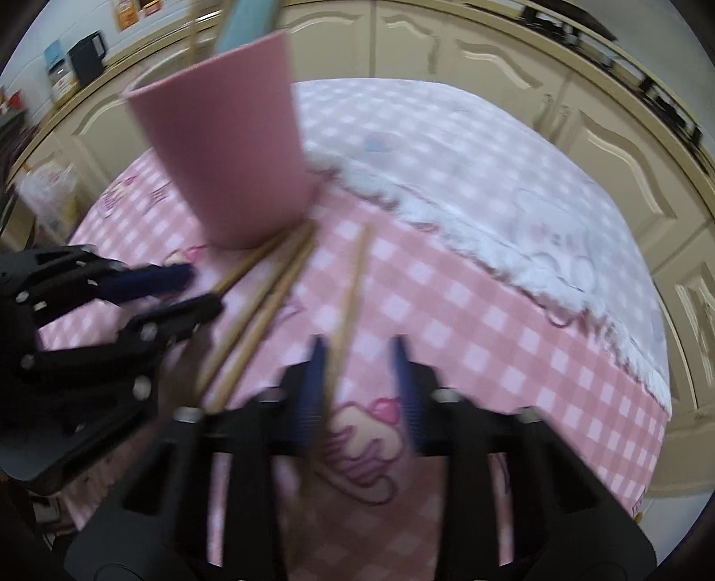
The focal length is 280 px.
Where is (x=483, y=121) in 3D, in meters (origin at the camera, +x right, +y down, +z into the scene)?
(0.118, -0.148, 0.217)

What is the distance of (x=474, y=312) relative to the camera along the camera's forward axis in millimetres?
134

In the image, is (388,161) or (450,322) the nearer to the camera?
(450,322)

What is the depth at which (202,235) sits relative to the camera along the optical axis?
0.160 m

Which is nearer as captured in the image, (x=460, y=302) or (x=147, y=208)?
(x=460, y=302)

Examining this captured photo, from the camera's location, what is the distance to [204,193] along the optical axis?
11.2 cm

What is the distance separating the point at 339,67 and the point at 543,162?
105.3 cm

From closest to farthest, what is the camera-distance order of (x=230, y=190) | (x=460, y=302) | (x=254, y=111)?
(x=254, y=111)
(x=230, y=190)
(x=460, y=302)

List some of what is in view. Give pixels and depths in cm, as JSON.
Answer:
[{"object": "outermost chopstick", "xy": [353, 286], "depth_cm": 14.2}, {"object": "pink cup", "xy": [233, 157], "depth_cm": 10.1}]

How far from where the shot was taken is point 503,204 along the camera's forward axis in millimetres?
166

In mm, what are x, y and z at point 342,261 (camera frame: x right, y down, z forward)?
(-9, -7, 149)

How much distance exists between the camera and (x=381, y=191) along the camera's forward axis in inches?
6.62

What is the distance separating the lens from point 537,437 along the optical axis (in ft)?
0.180

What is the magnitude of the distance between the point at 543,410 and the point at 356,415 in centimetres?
9.7

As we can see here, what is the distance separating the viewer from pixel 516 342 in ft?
0.413

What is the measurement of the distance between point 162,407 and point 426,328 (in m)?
0.148

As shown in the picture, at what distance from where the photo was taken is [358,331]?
0.430ft

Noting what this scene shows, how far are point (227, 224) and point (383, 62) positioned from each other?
3.636 feet
